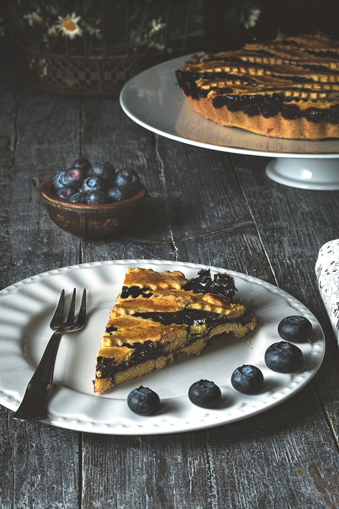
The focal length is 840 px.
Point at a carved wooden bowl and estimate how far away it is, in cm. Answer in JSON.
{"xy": [92, 213], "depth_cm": 64.3}
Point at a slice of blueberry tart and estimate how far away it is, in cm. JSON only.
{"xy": [165, 321], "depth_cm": 50.1}
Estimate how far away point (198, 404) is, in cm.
45.7
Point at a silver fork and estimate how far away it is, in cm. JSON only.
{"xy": [48, 361], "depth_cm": 48.8}
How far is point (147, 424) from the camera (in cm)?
44.4
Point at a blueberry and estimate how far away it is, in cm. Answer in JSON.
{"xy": [283, 357], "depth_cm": 47.7}
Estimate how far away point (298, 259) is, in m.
0.651
